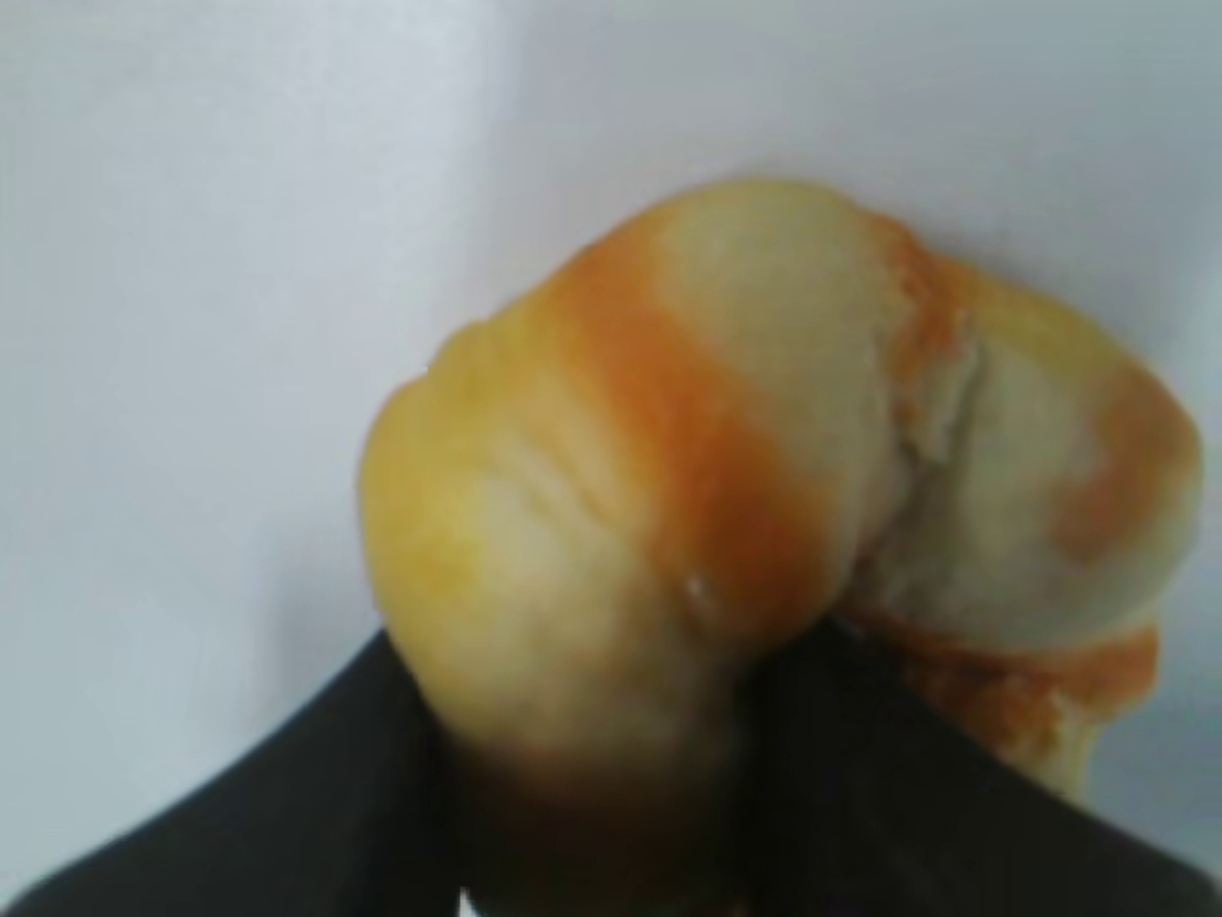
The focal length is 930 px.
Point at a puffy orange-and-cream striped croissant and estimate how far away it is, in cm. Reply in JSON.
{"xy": [766, 415], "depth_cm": 7.8}
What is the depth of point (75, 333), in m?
0.112
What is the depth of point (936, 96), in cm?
9.5
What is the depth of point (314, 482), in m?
0.119
